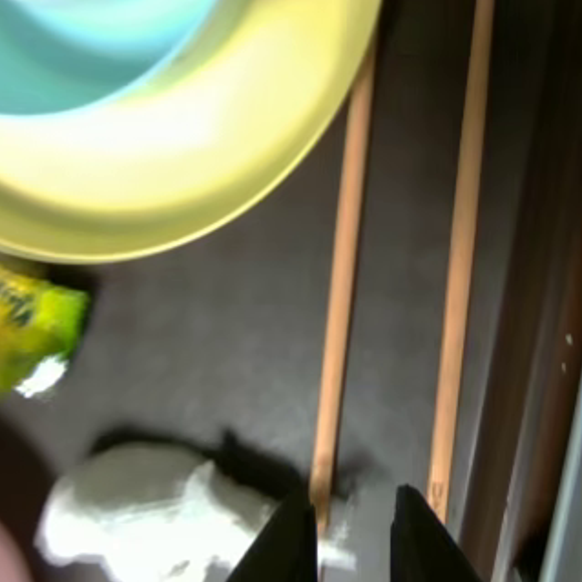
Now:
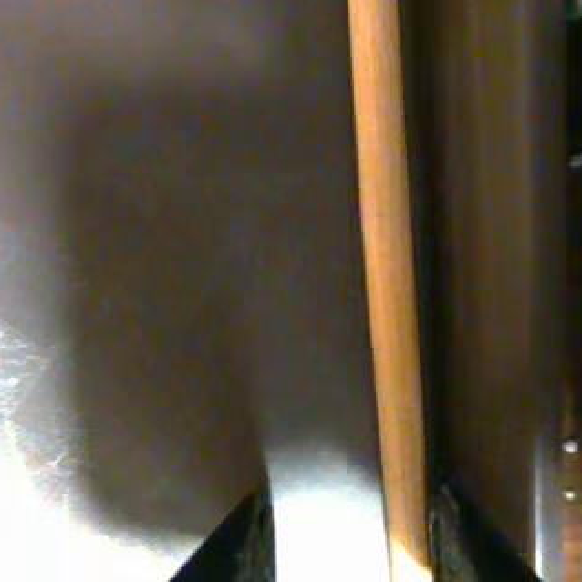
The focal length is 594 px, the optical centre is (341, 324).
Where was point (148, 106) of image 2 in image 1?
[410, 127]
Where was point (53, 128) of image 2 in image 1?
[368, 128]
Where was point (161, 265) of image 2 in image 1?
[395, 195]
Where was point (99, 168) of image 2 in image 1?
[382, 148]
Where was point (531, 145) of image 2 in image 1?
[571, 174]
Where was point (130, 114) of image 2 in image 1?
[401, 128]
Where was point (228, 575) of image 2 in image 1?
on the gripper
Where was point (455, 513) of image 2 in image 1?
on the gripper
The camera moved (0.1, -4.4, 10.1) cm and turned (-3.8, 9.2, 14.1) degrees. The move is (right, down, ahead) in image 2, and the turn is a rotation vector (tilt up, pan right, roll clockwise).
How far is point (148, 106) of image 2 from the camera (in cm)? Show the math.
Match in image 1: (410, 127)
Lens distortion: small
Corrected for the turn = (410, 127) rotated by (3.8, -9.2, -14.1) degrees = (259, 83)
Parallax in x = 259 - 148 = 111 px
Pixels from centre = 259 - 341 = -82 px
Depth = (focal length × move right - pixels from centre × move ahead) / parallax = (594 × 0.1 - (-82) × 10.1) / 111 = (59.4 - (-828.2)) / 111 = 887.6 / 111 = 8.0 cm
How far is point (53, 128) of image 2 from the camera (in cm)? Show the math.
Match in image 1: (368, 128)
Lens distortion: small
Corrected for the turn = (368, 128) rotated by (3.8, -9.2, -14.1) degrees = (217, 92)
Parallax in x = 217 - 53 = 164 px
Pixels from centre = 217 - 341 = -124 px
Depth = (focal length × move right - pixels from centre × move ahead) / parallax = (594 × 0.1 - (-124) × 10.1) / 164 = (59.4 - (-1252.4)) / 164 = 1311.8 / 164 = 8.0 cm
